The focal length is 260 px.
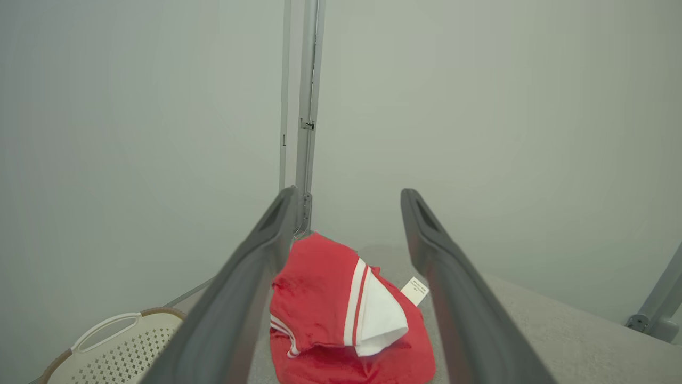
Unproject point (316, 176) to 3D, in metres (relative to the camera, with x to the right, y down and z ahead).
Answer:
(-0.088, -0.024, 0.965)

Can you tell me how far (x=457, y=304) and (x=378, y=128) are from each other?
753mm

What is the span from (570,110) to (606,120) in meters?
0.067

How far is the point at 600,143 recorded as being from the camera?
1.732 ft

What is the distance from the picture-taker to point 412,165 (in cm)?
75.9

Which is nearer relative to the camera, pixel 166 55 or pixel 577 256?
pixel 166 55

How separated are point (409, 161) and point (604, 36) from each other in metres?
0.480

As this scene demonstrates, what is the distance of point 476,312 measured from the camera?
0.200 feet

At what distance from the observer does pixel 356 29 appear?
29.25 inches

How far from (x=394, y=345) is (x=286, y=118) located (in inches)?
27.54

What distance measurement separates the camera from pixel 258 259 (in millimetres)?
72

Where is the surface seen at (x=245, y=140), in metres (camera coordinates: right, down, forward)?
(-0.254, -0.114, 0.696)

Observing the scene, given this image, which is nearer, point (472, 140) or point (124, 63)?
point (124, 63)

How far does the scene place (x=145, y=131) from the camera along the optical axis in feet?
1.553

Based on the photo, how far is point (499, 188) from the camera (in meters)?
0.654

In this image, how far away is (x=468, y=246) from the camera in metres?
0.729

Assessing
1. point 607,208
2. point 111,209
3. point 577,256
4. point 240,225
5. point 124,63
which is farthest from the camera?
point 240,225
